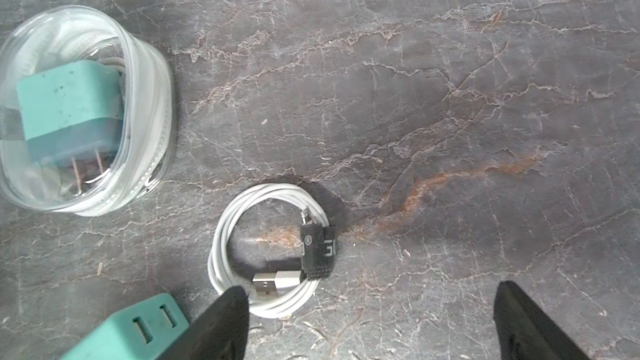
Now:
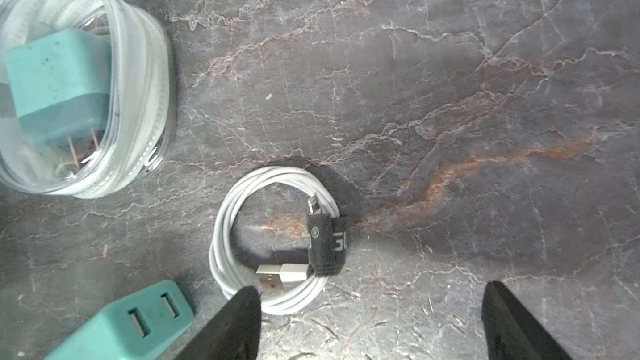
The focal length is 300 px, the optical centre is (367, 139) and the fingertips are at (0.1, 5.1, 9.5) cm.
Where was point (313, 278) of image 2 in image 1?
[305, 282]
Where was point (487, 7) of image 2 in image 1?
[450, 49]
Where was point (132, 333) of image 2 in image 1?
[137, 339]
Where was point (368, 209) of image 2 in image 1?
[354, 219]
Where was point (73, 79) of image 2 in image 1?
[84, 105]
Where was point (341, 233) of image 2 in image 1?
[331, 241]
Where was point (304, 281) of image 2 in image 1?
[297, 286]
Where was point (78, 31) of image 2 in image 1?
[91, 62]
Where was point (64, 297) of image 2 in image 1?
[54, 317]
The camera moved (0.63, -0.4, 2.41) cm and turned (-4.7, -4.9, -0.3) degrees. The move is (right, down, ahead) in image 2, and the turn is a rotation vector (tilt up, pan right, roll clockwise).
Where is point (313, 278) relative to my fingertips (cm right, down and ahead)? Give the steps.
Match in image 1: (305, 282)
Lens distortion: small
With the camera's turn undone = (305, 282) rotated by (4.7, 4.9, 0.3) degrees = (332, 251)
Shift in y = 251 − 278 = -27 px
Pixels from centre = 251 − 139 = 112 px
Depth = (focal length × move down − pixels from centre × move ahead) / shift = (300 × (-0.4) − 112 × 2.41) / (-27) = (-120 − 269.92) / (-27) = -389.92 / (-27) = 14.4 cm
Right of the camera ≈ -2.6 cm
Down from the camera ≈ 6.2 cm
From the fingertips = (right, down, depth) − fingertips = (-2.6, 6.2, 14.4) − (0.1, 5.1, 9.5) = (-2.7, 1.1, 4.9) cm
Between the fingers? no
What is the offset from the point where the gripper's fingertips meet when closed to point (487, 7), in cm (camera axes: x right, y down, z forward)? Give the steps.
Match in image 1: (450, 49)
Lens distortion: small, but non-square pixels can throw off triangulation
Depth ≈ 15.5 cm
Right of the camera ≈ 6.2 cm
Down from the camera ≈ -6.3 cm
From the fingertips = (right, down, depth) − fingertips = (6.2, -6.3, 15.5) − (0.1, 5.1, 9.5) = (6.1, -11.4, 6.0) cm
Between the fingers? no
